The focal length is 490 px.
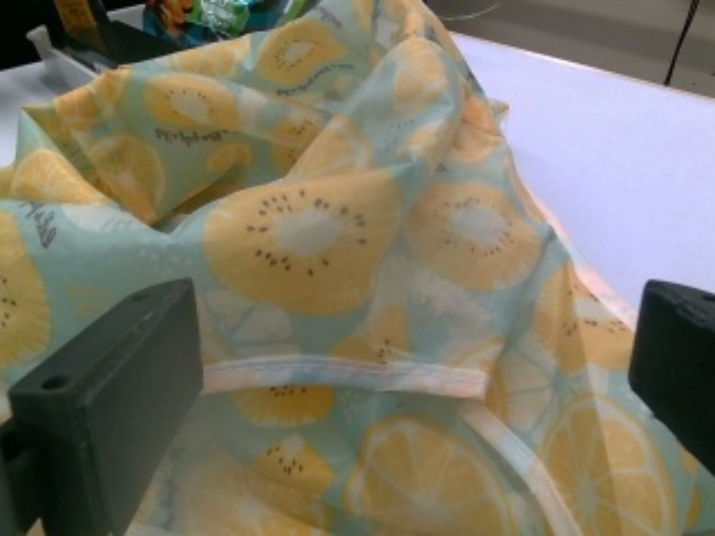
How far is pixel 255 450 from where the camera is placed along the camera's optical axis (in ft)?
0.494

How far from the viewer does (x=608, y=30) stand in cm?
134.2

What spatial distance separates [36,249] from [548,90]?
405mm

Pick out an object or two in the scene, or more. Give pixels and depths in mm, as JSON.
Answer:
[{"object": "bag", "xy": [322, 235], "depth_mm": 136}]

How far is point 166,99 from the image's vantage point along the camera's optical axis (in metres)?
0.247

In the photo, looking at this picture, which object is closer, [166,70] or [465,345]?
[465,345]

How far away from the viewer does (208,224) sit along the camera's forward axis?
0.440 feet

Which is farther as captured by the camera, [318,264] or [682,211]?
[682,211]

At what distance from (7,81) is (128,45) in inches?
7.41

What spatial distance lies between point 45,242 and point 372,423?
109 millimetres

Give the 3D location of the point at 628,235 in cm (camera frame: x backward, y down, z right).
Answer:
(-26.6, -1.8, 15.2)

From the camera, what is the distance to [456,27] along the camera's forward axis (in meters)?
1.653

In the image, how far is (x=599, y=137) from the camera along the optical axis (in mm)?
349

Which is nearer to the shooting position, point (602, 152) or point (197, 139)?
point (197, 139)

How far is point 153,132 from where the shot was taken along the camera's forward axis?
0.253 meters

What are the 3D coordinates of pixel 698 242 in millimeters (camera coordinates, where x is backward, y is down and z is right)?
(-258, -14, 186)

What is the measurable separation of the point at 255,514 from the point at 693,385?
0.124 meters

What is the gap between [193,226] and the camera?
13.1 centimetres
